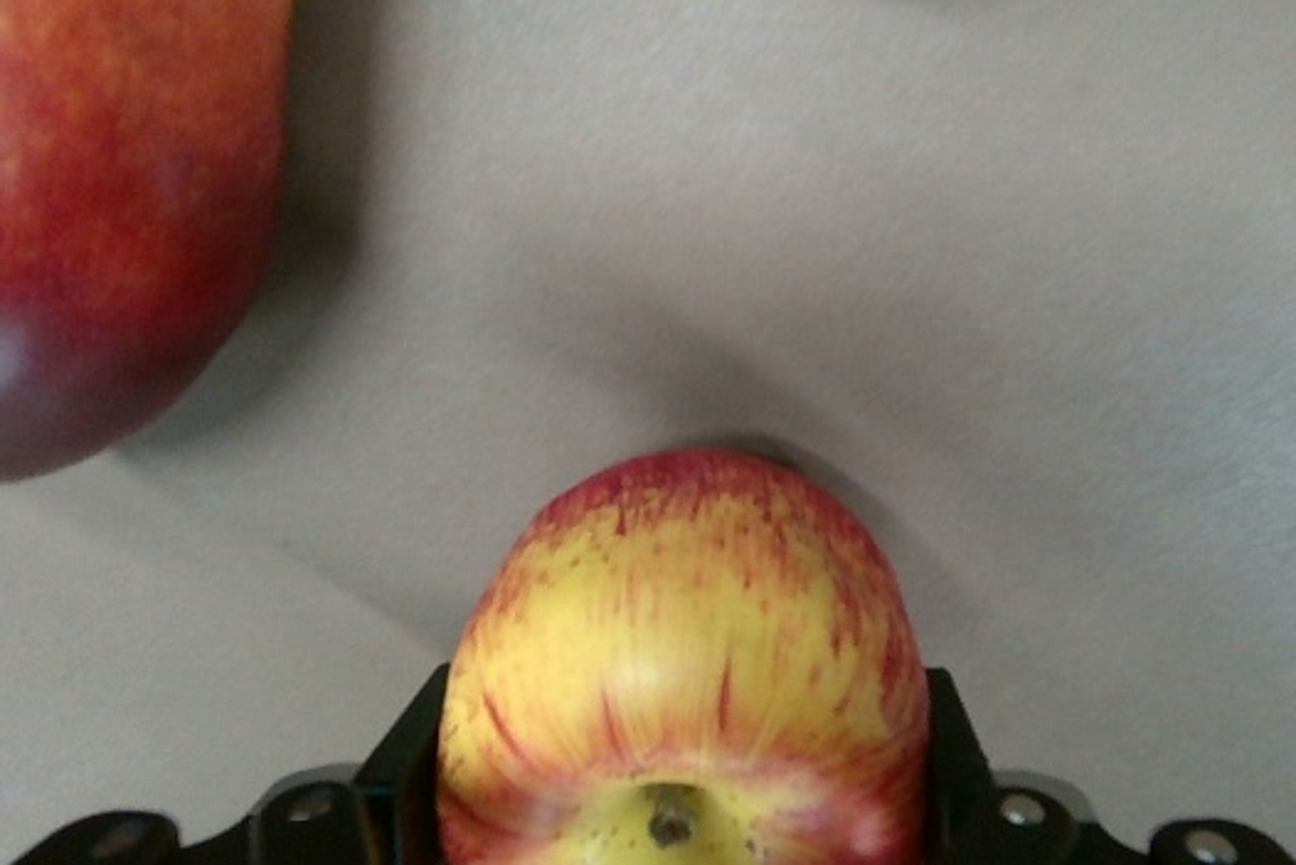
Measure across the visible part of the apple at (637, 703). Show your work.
Physical span ≈ 6.1 cm
Endpoints: (447, 703), (927, 703)
Span in the image = 927 - 447 = 480 px
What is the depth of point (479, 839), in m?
0.116
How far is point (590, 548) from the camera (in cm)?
12.2
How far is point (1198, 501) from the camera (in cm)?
16.9
